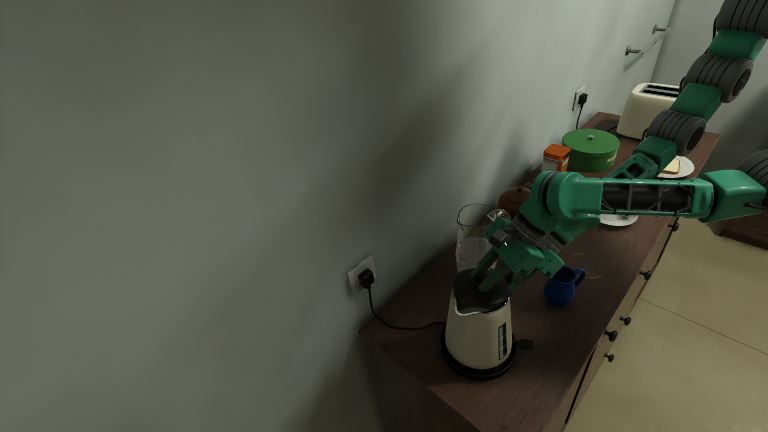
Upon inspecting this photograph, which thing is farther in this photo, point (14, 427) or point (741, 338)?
point (741, 338)

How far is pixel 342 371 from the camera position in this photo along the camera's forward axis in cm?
106.8

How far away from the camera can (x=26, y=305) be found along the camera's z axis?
1.572ft

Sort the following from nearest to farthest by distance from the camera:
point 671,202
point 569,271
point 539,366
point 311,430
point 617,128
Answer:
point 671,202 < point 539,366 < point 569,271 < point 311,430 < point 617,128

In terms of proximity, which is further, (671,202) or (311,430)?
(311,430)

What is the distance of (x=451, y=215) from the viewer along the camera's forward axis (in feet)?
3.908

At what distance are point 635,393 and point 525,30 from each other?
150.9 centimetres

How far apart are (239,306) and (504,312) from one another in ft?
1.736

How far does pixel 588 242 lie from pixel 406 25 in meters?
0.850

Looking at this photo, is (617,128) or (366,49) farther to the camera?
(617,128)

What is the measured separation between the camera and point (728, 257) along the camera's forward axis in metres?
2.070

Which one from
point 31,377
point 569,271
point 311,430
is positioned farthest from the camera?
point 311,430

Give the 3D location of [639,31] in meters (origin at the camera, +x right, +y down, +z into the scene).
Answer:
(1.271, -0.918, 1.886)

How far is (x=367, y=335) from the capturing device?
1.006 m

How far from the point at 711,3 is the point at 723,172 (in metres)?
2.101

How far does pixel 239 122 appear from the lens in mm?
590

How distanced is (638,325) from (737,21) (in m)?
1.402

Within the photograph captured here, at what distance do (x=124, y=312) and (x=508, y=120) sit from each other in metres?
1.130

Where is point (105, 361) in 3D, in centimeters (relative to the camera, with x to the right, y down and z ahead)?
(-42.4, 22.1, 57.7)

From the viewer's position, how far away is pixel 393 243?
1017 millimetres

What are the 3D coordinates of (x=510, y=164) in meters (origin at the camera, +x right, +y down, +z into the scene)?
(0.456, -0.186, 1.368)

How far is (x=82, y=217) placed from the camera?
1.600 ft

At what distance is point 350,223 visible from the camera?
2.832 feet
